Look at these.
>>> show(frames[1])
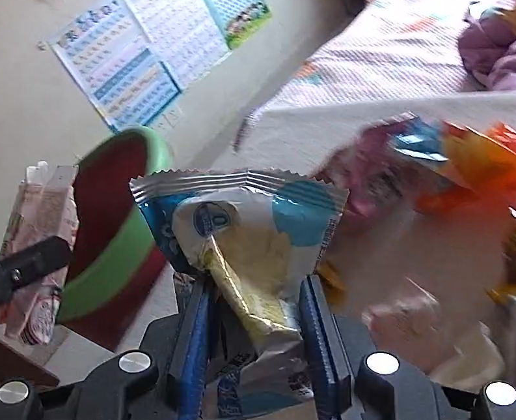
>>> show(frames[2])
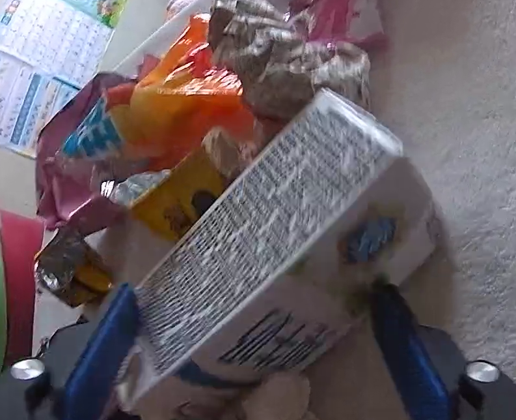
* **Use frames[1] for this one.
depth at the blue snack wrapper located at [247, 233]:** 5in
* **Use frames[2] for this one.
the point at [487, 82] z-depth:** 5in
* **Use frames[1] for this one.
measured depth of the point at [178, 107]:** 72in
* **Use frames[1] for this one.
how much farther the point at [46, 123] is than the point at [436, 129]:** 45in
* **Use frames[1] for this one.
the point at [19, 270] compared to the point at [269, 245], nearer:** The point at [269, 245]
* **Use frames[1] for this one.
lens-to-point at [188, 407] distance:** 3in
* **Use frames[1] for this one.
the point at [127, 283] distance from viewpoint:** 13in
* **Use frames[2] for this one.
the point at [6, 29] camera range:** 54in
